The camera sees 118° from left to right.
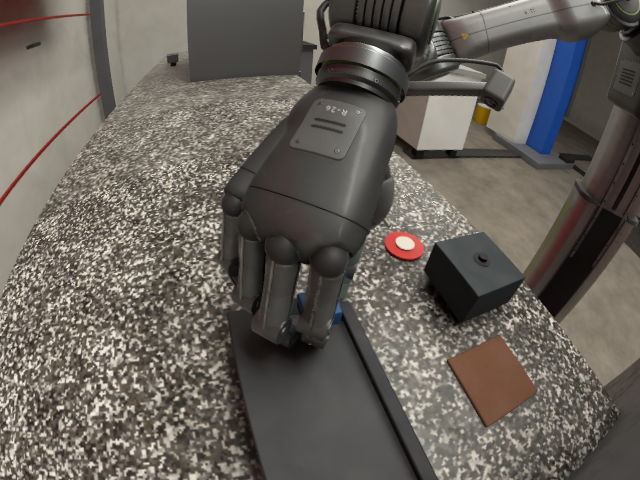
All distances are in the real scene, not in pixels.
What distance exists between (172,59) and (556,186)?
12.838 feet

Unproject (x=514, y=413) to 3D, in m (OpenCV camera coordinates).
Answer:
(0.205, 0.183, 0.247)

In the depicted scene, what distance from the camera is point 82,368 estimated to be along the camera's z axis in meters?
0.246

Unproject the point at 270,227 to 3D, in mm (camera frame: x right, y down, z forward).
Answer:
(-25, -6, 156)

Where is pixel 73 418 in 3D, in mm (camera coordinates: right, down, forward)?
(-244, 177, 203)

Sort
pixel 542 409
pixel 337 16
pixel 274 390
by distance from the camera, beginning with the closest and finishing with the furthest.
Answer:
1. pixel 337 16
2. pixel 274 390
3. pixel 542 409

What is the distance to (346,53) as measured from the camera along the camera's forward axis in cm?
16.6

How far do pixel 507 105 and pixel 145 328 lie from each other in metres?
4.542

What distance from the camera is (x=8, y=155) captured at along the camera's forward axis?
1.174 meters

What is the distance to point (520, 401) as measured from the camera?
253mm

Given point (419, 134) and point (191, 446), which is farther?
point (419, 134)

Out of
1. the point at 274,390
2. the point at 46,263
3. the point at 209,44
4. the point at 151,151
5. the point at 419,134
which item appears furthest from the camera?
the point at 419,134

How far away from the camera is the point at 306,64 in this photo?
2821 millimetres

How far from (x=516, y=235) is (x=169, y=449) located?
2454mm

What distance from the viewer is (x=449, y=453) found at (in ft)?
0.728

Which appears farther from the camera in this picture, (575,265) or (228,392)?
(575,265)

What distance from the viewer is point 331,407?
0.668 feet

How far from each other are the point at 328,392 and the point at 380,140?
0.584 ft

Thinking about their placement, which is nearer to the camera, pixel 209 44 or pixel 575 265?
pixel 575 265

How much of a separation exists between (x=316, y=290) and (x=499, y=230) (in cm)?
232.6

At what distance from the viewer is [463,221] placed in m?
0.500

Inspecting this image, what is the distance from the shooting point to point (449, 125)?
262.5 centimetres

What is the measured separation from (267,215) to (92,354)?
0.282m
